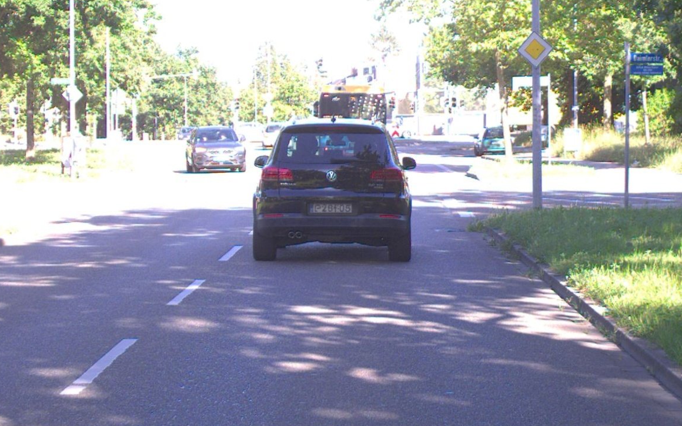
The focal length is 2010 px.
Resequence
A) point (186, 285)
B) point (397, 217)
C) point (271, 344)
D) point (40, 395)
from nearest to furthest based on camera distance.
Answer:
point (40, 395) < point (271, 344) < point (186, 285) < point (397, 217)

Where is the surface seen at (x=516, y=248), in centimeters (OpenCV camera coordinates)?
(227, 46, 2609)

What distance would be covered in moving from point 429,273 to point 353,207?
1.24 meters

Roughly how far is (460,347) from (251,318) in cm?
264

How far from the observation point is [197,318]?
16562 mm

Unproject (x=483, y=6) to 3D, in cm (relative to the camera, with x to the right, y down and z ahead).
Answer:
(450, -649, 6337)

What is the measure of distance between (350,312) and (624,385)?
5.04 metres

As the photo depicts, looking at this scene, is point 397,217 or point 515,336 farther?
point 397,217

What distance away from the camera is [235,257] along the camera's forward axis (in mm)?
23887

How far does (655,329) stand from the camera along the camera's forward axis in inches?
554

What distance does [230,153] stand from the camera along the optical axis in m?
68.2

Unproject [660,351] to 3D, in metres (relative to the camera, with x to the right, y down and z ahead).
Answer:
(2.14, 0.92, 13.46)

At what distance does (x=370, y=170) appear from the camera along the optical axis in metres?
22.2

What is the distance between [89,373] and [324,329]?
124 inches

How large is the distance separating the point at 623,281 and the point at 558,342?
9.59 ft

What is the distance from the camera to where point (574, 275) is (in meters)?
20.2

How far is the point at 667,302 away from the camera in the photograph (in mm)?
15287

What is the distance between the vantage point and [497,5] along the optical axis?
60.1 meters

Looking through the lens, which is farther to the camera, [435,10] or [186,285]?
[435,10]

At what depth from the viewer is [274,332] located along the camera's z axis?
1540 cm

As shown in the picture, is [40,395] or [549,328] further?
[549,328]

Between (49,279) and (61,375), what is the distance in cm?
870

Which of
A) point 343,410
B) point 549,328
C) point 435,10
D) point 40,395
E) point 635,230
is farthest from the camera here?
point 435,10
